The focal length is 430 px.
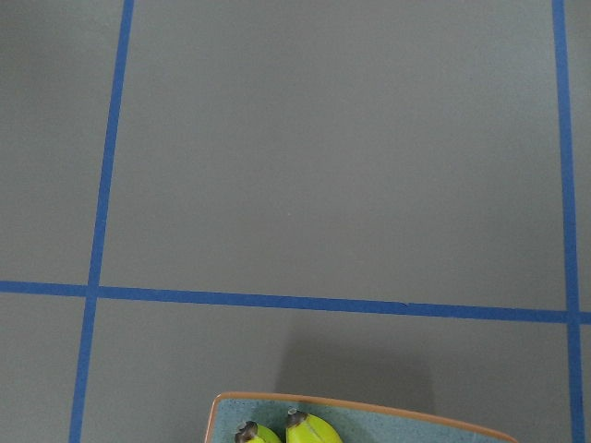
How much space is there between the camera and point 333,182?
378 mm

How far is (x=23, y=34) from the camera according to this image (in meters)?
0.421

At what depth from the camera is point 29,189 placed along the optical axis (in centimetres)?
39.6

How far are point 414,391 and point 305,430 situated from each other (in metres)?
0.115

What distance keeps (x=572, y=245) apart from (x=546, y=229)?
25mm

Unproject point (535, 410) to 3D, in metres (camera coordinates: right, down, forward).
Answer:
(0.192, 0.150, 0.341)

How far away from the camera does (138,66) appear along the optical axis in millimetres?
407

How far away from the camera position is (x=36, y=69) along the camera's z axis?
41.4cm

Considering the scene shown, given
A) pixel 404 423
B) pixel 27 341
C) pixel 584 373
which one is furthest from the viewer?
pixel 27 341

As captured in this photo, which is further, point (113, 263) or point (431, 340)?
point (113, 263)

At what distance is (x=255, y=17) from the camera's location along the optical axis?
407 mm

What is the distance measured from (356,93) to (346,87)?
0.036 ft

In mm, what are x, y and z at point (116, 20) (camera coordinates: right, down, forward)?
(-174, -197, 416)

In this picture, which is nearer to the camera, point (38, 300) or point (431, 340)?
point (431, 340)

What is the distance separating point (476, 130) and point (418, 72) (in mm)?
74

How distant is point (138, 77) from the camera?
1.330 feet

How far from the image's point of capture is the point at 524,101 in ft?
1.240

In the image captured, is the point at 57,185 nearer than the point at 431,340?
No

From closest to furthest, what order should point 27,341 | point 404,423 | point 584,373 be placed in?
1. point 404,423
2. point 584,373
3. point 27,341

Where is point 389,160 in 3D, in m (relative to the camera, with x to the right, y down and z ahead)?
(0.083, -0.056, 0.378)

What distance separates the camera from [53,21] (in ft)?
1.380

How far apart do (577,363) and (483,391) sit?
0.260 feet

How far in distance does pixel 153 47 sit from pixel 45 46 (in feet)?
0.359
